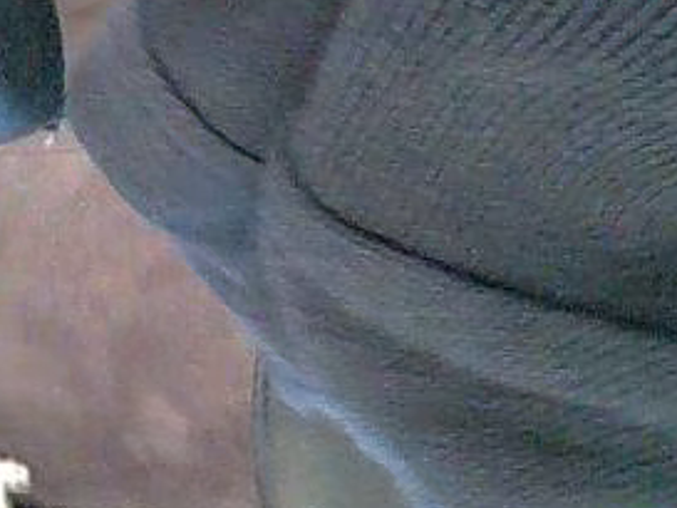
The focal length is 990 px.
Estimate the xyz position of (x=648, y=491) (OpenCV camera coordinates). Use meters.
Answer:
(0.025, 0.019, 0.084)

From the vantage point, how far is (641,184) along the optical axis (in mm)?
74

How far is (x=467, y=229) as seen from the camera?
0.256 feet

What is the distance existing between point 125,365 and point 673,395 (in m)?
0.695

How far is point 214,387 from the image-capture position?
0.747 meters

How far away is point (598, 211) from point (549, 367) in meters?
0.014

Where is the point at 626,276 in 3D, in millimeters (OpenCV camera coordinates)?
(22, 2, 79)

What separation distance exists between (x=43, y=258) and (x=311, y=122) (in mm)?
642

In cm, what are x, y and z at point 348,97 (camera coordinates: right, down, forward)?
(0.1, -1.2, 7.7)

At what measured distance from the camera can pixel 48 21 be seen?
91 mm

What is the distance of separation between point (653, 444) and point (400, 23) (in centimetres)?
4.0

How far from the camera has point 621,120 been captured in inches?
2.76

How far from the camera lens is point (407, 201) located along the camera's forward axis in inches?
3.09

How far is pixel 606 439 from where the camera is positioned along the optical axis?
83 millimetres

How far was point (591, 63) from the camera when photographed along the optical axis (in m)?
0.068

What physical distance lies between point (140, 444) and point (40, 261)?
0.682ft

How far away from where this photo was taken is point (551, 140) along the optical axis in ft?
0.236
